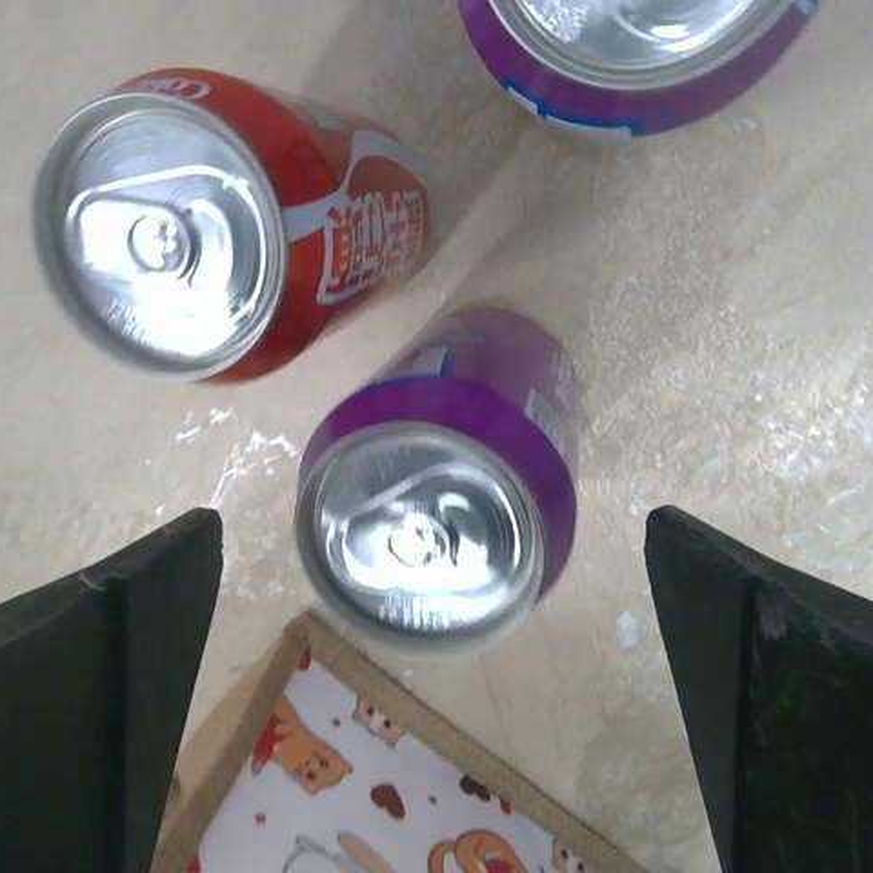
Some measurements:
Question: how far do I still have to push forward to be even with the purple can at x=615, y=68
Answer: around 3.9 cm

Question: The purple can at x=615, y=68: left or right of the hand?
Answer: right

